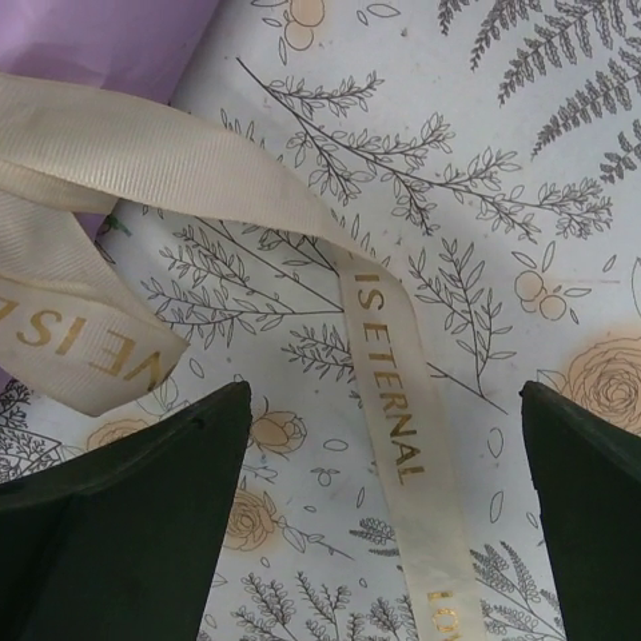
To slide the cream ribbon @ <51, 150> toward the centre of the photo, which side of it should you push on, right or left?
Left

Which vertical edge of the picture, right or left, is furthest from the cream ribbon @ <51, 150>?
Right

